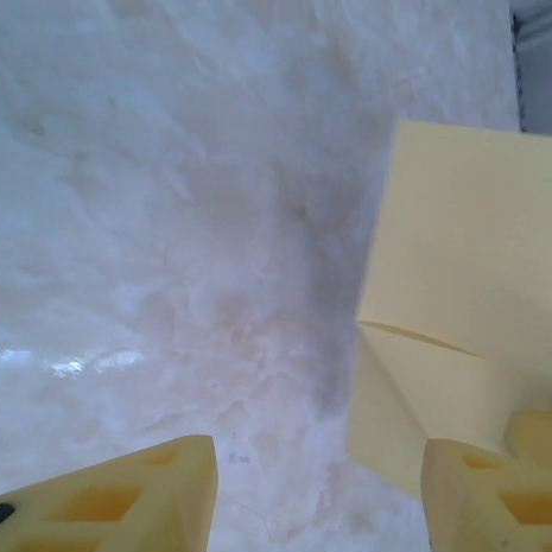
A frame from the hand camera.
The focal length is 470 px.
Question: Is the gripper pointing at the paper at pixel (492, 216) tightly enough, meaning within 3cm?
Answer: no

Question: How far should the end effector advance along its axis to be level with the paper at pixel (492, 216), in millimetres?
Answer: About 113mm.

